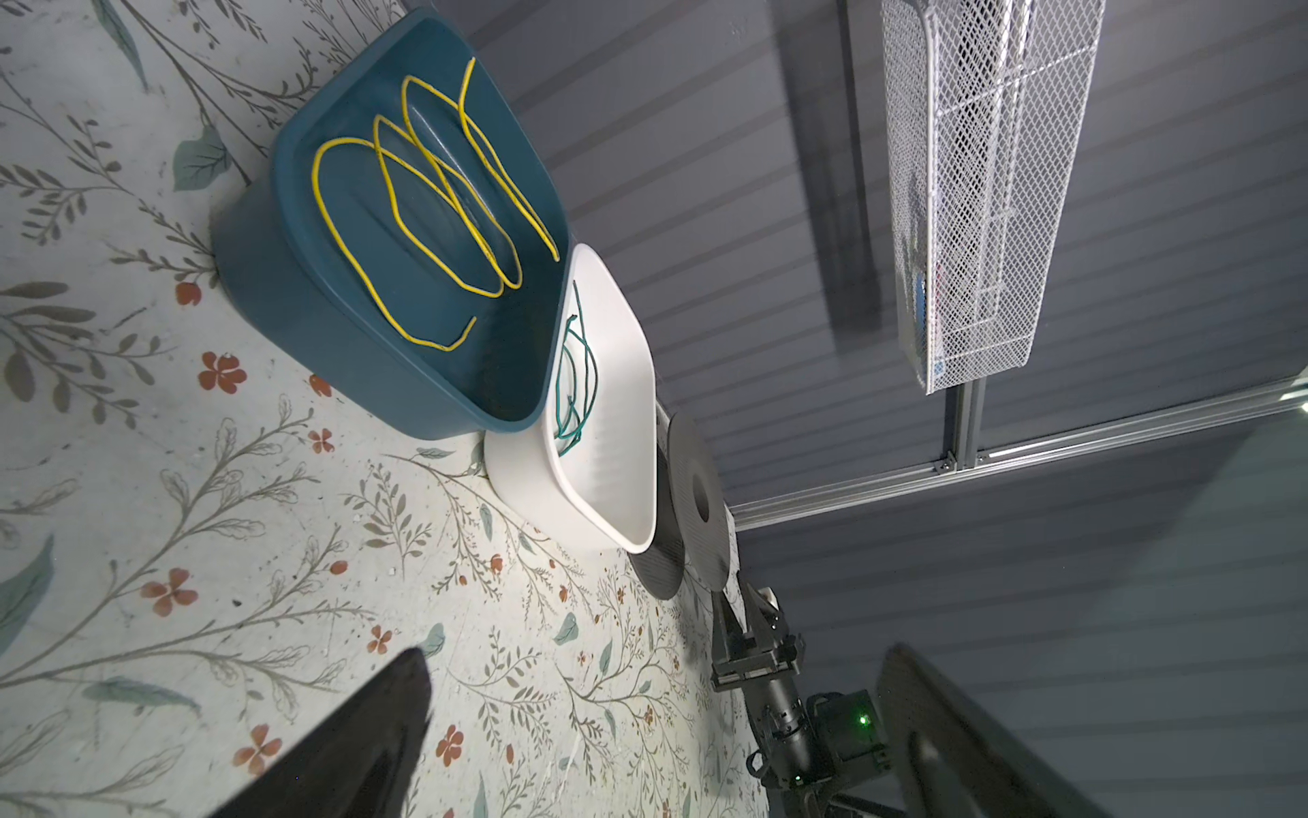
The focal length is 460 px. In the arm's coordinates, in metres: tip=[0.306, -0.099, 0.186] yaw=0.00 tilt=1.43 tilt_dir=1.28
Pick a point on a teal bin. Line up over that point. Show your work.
Teal bin: at (297, 291)
Going straight down, the gripper lands at: (161, 762)
Error right in the image ≈ -0.066 m, after correcting for the viewing angle (in raw pixels, the point is right of the landing spot)
Error up in the image ≈ 0.126 m
Image right, in the arm's axes = (cos(yaw), sin(yaw)) = (cos(0.00), sin(0.00)) = (1.000, 0.000)
Image up, in the arm's axes = (-sin(yaw), cos(yaw)) = (0.000, 1.000)
Move = error right × image right + error up × image up = -0.066 × (1.000, 0.000) + 0.126 × (0.000, 1.000) = (-0.066, 0.126) m
Goal = tip + move = (0.306, -0.099) + (-0.066, 0.126) = (0.240, 0.027) m
Distance to move = √((-0.066)² + 0.126²) = 0.142 m
Lined up before the move (within 0.02 m)? 0.142 ≥ 0.02, so no
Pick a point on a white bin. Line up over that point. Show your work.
White bin: at (552, 484)
Going straight down, the gripper lands at: (161, 762)
Error right in the image ≈ 0.092 m
Error up in the image ≈ 0.144 m
Image right, in the arm's axes = (cos(yaw), sin(yaw)) = (cos(0.00), sin(0.00)) = (1.000, 0.000)
Image up, in the arm's axes = (-sin(yaw), cos(yaw)) = (0.000, 1.000)
Move = error right × image right + error up × image up = 0.092 × (1.000, 0.000) + 0.144 × (0.000, 1.000) = (0.092, 0.144) m
Goal = tip + move = (0.306, -0.099) + (0.092, 0.144) = (0.398, 0.045) m
Distance to move = √(0.092² + 0.144²) = 0.171 m
Lined up before the move (within 0.02 m)? 0.171 ≥ 0.02, so no
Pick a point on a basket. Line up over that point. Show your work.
Basket: at (988, 63)
Going straight down, the gripper lands at: (161, 762)
Error right in the image ≈ 0.068 m
Error up in the image ≈ 0.352 m
Image right, in the arm's axes = (cos(yaw), sin(yaw)) = (cos(0.00), sin(0.00)) = (1.000, 0.000)
Image up, in the arm's axes = (-sin(yaw), cos(yaw)) = (0.000, 1.000)
Move = error right × image right + error up × image up = 0.068 × (1.000, 0.000) + 0.352 × (0.000, 1.000) = (0.068, 0.352) m
Goal = tip + move = (0.306, -0.099) + (0.068, 0.352) = (0.374, 0.253) m
Distance to move = √(0.068² + 0.352²) = 0.359 m
Lined up before the move (within 0.02 m)? 0.359 ≥ 0.02, so no
